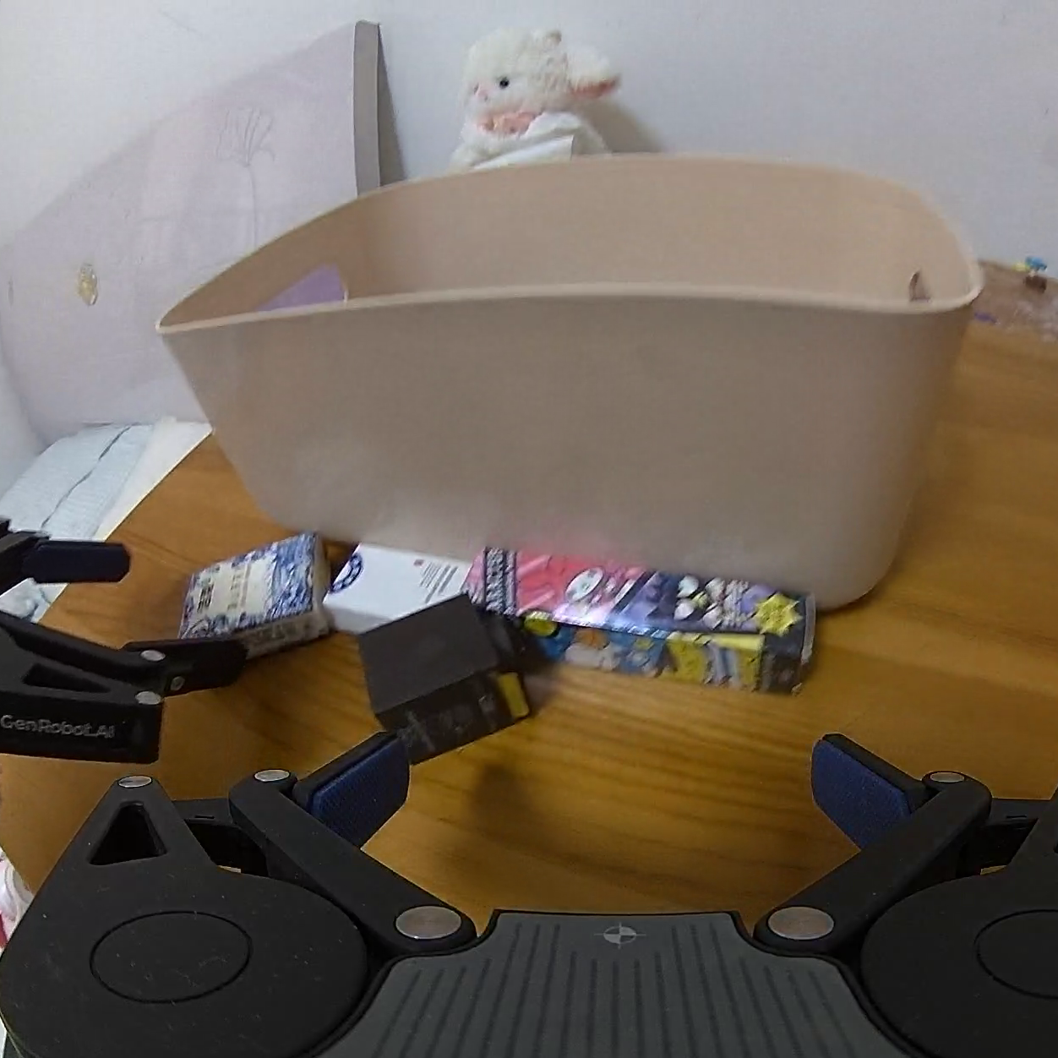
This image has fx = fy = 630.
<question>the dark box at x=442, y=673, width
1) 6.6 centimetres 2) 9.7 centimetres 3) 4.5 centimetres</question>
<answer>3</answer>
